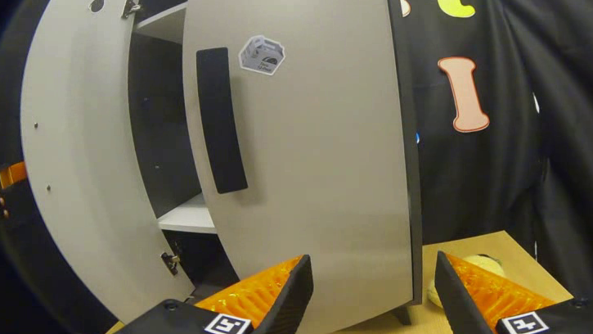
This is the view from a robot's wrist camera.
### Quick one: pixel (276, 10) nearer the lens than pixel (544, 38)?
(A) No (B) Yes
(B) Yes

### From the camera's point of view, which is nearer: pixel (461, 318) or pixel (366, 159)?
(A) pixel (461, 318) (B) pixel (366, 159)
(A) pixel (461, 318)

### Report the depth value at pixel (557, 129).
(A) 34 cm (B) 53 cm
(B) 53 cm

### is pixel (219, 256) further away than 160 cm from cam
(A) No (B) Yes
(A) No

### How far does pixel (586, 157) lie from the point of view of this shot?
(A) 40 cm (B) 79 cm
(A) 40 cm

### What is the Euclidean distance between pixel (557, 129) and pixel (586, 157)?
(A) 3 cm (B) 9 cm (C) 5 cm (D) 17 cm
(D) 17 cm

